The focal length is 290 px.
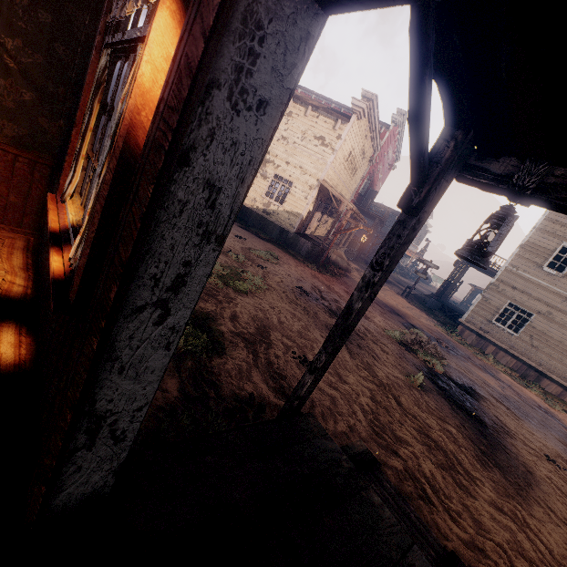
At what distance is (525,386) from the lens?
1443cm

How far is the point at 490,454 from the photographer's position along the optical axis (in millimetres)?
6209

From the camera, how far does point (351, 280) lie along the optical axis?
17.8 meters

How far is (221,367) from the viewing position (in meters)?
4.43

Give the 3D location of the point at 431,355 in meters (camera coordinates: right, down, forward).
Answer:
(5.34, 2.63, 10.52)

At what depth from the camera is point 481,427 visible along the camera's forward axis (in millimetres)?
7240

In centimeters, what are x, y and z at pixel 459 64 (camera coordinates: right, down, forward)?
(95, -118, 159)

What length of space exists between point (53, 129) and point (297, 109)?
15.2m

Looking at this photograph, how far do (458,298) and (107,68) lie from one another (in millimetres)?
80689

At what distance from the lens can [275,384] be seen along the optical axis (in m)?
4.72

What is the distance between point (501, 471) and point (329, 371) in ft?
12.8

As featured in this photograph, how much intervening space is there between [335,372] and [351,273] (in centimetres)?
1475

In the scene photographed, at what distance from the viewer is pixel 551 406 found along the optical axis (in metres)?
13.2

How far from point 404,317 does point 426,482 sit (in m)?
11.9

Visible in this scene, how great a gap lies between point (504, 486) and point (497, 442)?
72.9 inches

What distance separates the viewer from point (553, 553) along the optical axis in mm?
4346

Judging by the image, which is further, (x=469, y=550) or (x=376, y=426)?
(x=376, y=426)

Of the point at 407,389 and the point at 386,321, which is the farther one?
the point at 386,321

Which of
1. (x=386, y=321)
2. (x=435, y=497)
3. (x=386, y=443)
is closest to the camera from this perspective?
(x=435, y=497)

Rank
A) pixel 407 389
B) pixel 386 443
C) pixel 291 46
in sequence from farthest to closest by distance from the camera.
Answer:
pixel 407 389 > pixel 386 443 > pixel 291 46

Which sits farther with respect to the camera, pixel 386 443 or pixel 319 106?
pixel 319 106

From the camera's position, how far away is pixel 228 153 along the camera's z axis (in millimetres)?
886

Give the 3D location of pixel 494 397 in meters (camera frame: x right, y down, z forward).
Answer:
(7.25, 3.95, 10.04)
